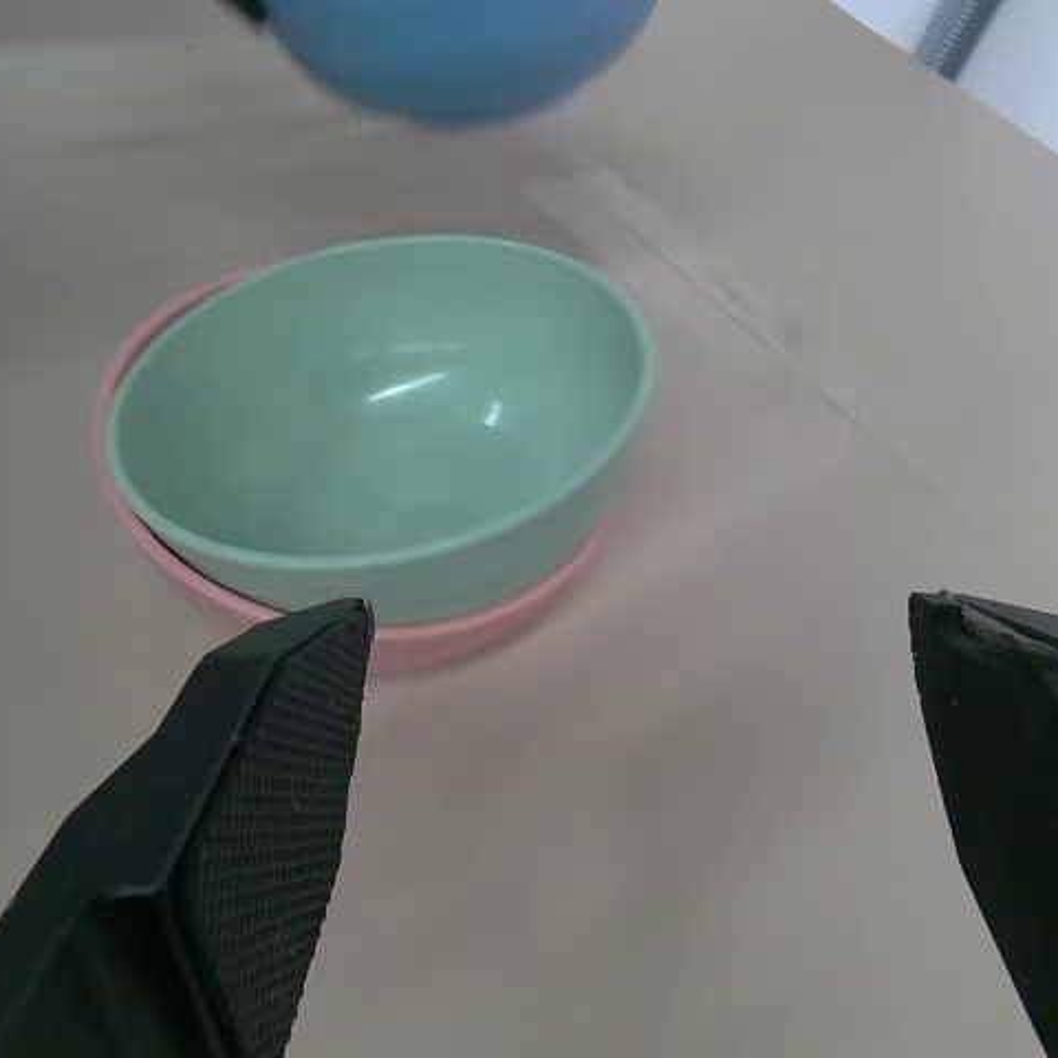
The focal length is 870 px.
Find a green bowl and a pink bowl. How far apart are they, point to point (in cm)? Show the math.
Green bowl: pixel (393, 419), depth ≈ 29.2 cm
Pink bowl: pixel (408, 649), depth ≈ 23.4 cm
Difference in the image plane ≈ 7.1 cm
Depth difference = 29.2 - 23.4 = 5.8 cm
Total distance = sqrt(difference in the image plane^2 + depth difference^2) = sqrt(7.1^2 + 5.8^2) = 9.2 cm
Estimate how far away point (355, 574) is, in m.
0.198
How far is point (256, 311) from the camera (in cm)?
26.8
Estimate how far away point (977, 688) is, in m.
0.084
